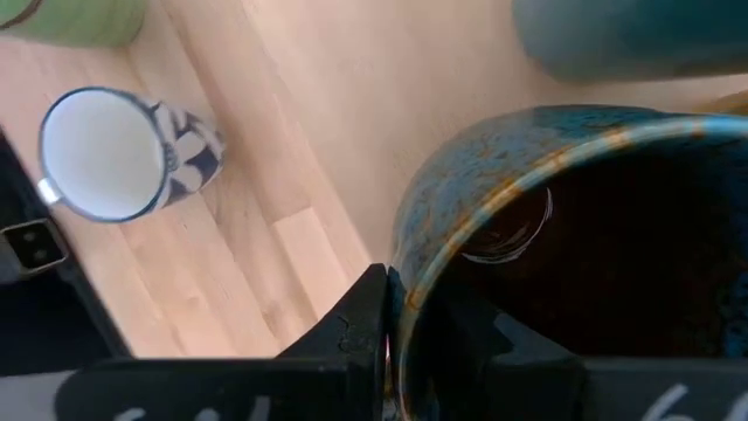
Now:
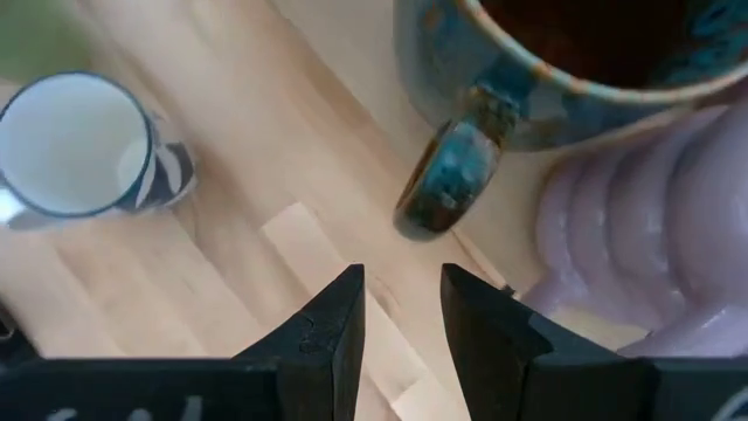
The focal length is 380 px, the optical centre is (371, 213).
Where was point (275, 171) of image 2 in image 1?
[295, 172]
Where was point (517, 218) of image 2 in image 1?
hidden
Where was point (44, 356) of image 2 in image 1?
[92, 282]
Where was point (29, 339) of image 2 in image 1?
[79, 262]
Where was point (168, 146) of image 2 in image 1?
[189, 160]
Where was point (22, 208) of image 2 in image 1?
[62, 199]
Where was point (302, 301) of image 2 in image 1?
[297, 293]
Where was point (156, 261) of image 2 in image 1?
[180, 227]
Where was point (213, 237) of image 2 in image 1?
[230, 220]
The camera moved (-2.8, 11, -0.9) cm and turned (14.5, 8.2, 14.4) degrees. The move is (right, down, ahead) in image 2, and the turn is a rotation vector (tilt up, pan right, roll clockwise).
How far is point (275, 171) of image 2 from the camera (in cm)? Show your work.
Same point in image 1: (295, 172)
Lens distortion: small
Without the rotation = (295, 172) rotated by (-14.5, -8.2, -14.4) degrees = (239, 297)
Shift in y = 297 - 171 = 126 px
Pixels from centre = 297 - 213 = 84 px
Depth = (focal length · move down - pixels from centre · move ahead) / shift = (380 · 11 - 84 · (-0.9)) / 126 = (4180 - (-75.6)) / 126 = 4255.6 / 126 = 33.8 cm
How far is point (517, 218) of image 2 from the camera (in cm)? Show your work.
Same point in image 1: hidden, so can't triangulate
Depth ≈ 19.7 cm
